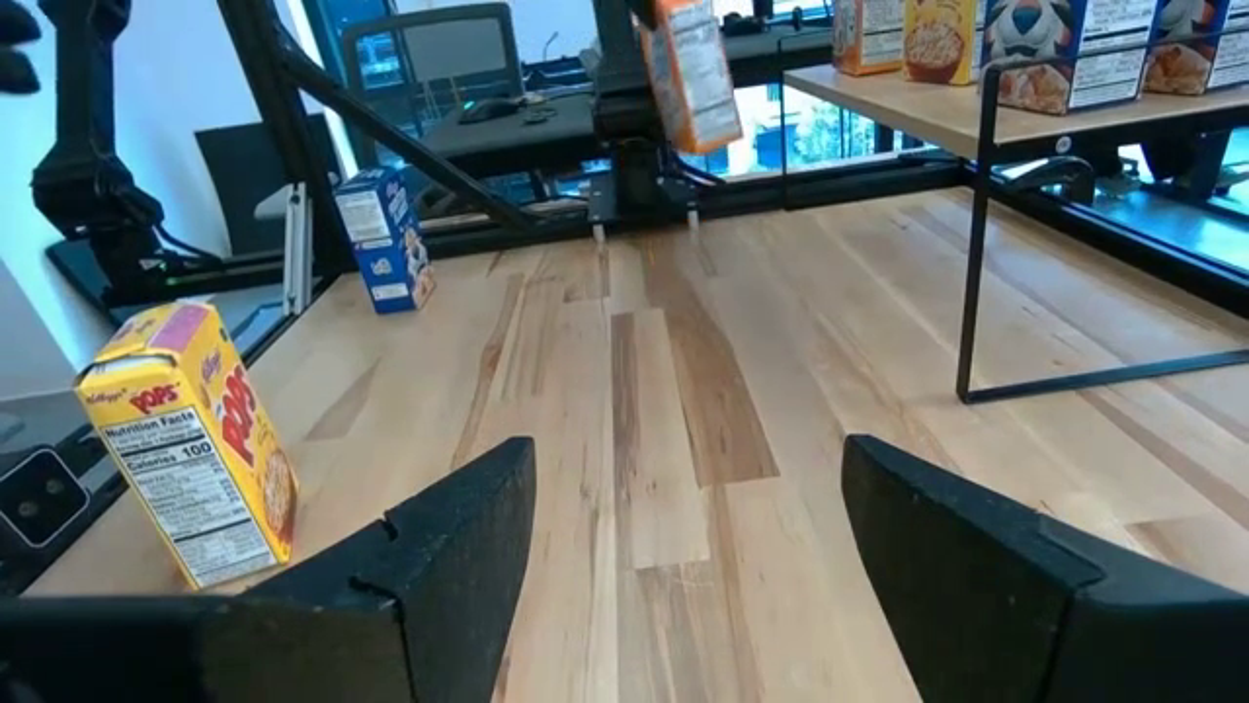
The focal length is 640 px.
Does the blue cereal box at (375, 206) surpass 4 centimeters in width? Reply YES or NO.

YES

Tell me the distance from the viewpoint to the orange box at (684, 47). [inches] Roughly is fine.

About 18 inches

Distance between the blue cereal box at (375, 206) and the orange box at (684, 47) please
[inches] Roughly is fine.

About 12 inches

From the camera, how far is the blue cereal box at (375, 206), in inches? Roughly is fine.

About 22 inches

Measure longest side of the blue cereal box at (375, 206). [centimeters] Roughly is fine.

About 13 centimeters

